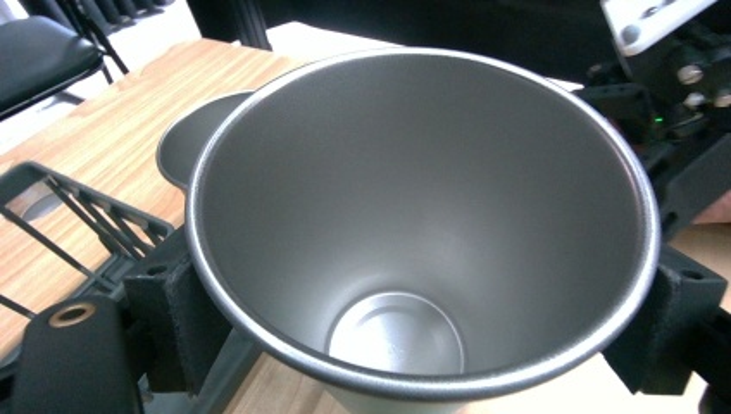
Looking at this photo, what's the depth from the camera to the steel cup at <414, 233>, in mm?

128 mm

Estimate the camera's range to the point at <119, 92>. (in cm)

38.2 cm

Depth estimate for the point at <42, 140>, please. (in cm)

34.0 cm

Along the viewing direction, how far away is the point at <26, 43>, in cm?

85.6 cm

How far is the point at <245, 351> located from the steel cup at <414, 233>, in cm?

12.0 cm

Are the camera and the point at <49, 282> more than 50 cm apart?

No

